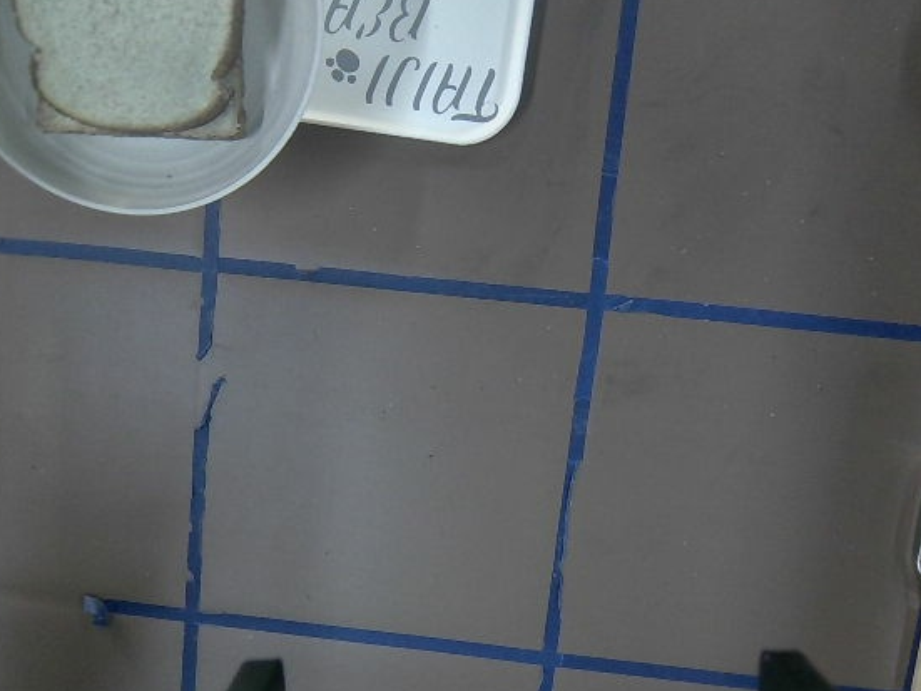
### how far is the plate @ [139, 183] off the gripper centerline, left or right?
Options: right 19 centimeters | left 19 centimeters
left 19 centimeters

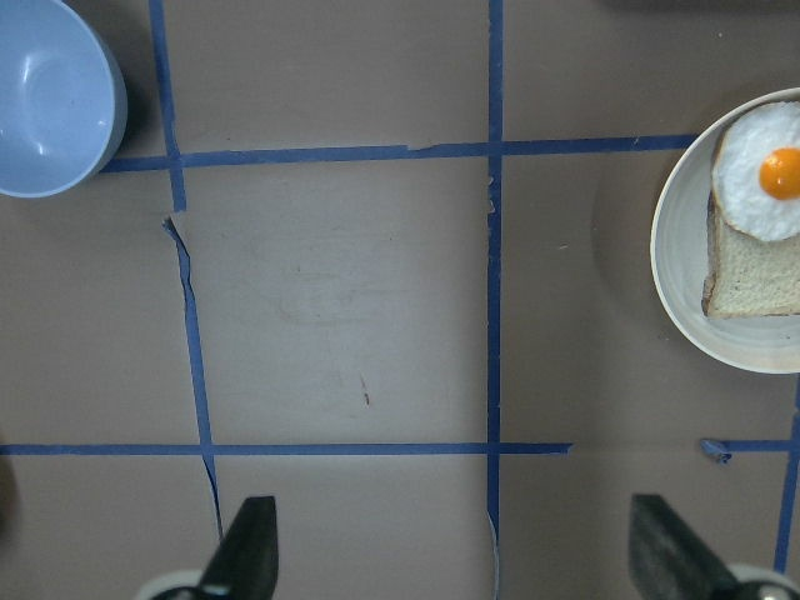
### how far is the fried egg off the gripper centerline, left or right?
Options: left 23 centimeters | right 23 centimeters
right 23 centimeters

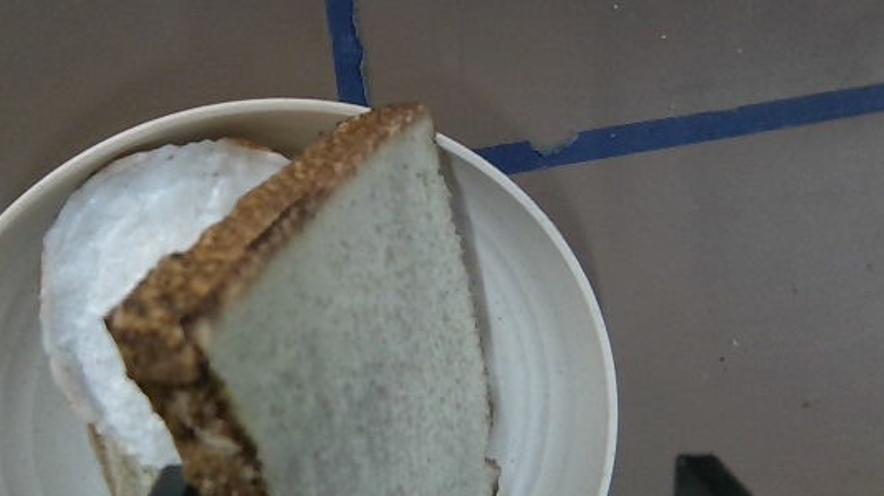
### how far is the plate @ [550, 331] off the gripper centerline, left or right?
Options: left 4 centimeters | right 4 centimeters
right 4 centimeters

